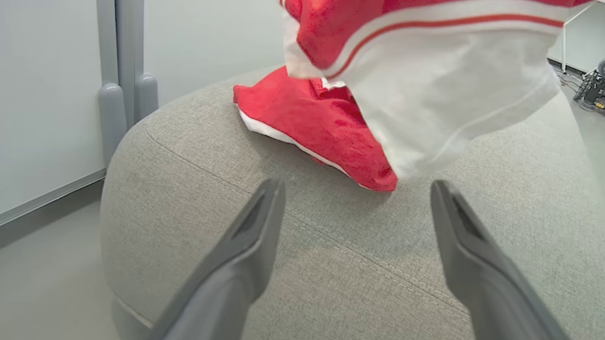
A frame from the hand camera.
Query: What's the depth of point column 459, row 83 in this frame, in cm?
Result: around 19.7 cm
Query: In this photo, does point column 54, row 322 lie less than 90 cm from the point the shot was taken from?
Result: yes
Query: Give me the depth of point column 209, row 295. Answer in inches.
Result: around 2.8 in
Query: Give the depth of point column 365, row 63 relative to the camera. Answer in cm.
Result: around 20.2 cm
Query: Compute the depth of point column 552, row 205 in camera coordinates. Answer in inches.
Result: around 13.6 in
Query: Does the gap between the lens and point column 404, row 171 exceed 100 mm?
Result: yes
